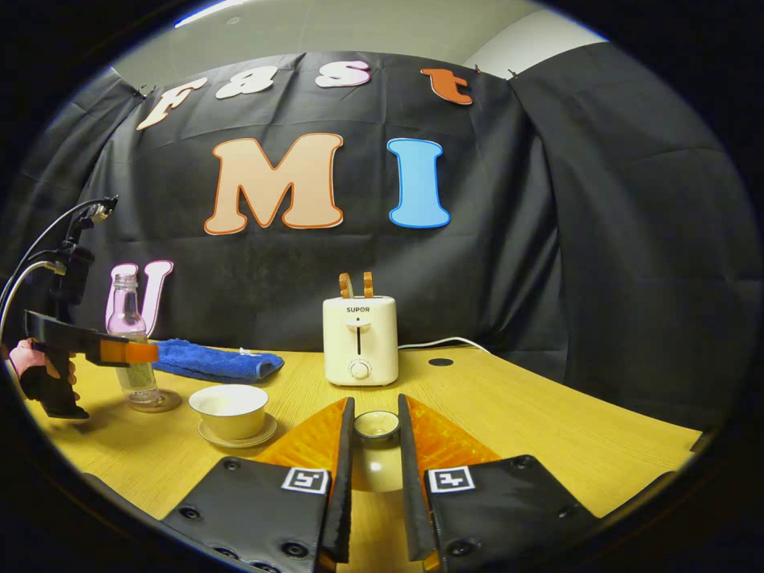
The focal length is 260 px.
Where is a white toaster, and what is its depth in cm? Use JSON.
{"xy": [359, 319], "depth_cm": 44.6}
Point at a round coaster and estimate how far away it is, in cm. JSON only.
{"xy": [244, 442], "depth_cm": 21.2}
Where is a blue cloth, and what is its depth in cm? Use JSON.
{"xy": [190, 360], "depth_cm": 41.8}
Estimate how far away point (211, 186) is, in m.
0.62
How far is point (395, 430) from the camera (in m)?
0.12
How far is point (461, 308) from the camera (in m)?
0.77
